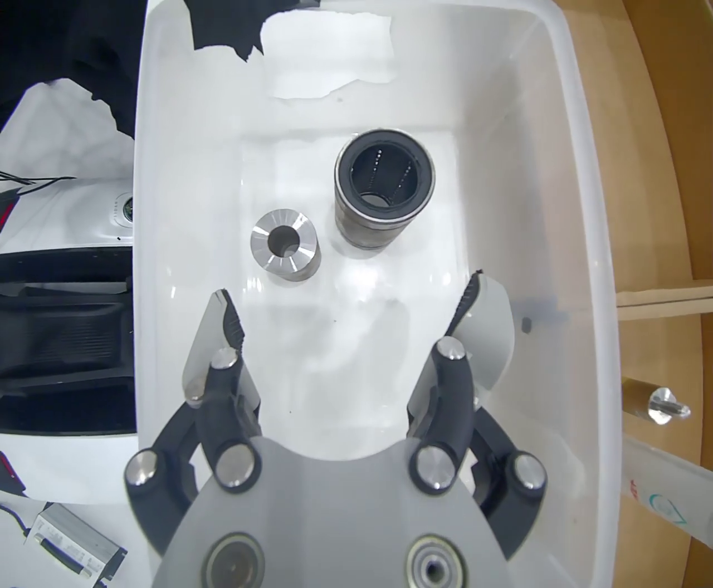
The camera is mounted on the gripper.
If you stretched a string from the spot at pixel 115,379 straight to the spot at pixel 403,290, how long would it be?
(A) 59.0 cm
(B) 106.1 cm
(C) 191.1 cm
A
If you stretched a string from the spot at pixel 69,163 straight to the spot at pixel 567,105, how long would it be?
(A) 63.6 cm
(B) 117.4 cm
B
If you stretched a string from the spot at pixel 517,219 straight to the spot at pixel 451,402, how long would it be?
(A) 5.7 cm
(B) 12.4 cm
B
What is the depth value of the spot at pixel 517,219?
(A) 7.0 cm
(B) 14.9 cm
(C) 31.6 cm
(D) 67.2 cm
B
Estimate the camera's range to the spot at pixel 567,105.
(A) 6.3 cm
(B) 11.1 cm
B
